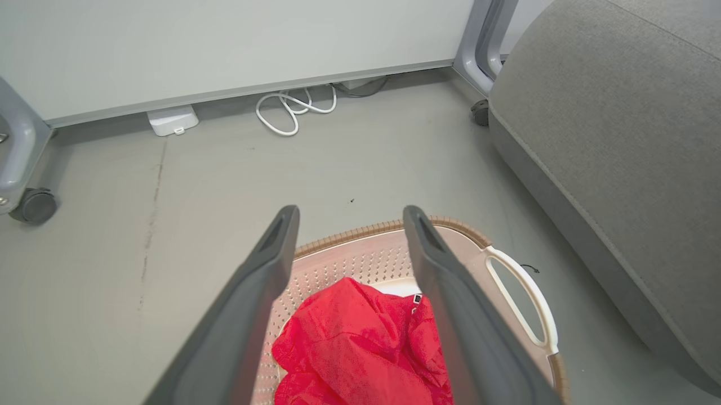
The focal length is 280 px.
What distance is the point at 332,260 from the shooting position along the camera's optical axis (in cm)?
32.0

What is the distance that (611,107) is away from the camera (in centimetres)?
32.1

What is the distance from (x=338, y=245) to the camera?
0.304m

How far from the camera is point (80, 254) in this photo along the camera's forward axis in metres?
0.423

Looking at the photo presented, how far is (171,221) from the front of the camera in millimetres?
469

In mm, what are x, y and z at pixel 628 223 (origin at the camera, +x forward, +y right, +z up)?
(323, 327, -36)

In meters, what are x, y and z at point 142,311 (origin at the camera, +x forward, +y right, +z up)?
(0.382, -0.311, -0.169)

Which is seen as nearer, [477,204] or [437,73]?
[477,204]

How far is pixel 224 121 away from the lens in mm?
623

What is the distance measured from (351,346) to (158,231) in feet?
1.292

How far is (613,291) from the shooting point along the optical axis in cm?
36.8

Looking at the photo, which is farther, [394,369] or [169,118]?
[169,118]

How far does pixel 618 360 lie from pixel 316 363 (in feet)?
1.410

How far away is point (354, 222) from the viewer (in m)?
0.488

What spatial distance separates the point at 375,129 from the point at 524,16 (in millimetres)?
473

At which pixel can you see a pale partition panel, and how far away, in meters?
(225, 45), 0.504 meters

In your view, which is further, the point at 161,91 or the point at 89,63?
the point at 161,91

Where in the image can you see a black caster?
(35, 205)

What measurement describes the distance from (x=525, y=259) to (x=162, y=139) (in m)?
0.749
